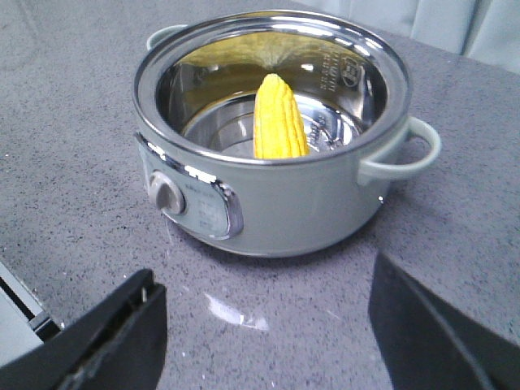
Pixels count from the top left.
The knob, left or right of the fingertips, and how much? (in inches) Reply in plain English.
Measured left/right from the fingertips, the knob sits 3.1 in left.
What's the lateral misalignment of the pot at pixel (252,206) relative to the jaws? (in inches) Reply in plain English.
Compared with the fingertips, the pot sits off to the side by 0.3 in left.
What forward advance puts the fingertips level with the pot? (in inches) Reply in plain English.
In the gripper's forward direction, the gap from the tips to the pot measures 7.0 in.
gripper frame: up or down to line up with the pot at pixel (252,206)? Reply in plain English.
In gripper coordinates, the vertical direction toward the pot at pixel (252,206) is down.
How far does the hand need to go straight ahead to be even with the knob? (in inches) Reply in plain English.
To be level with the knob, the gripper must still advance 7.9 in.
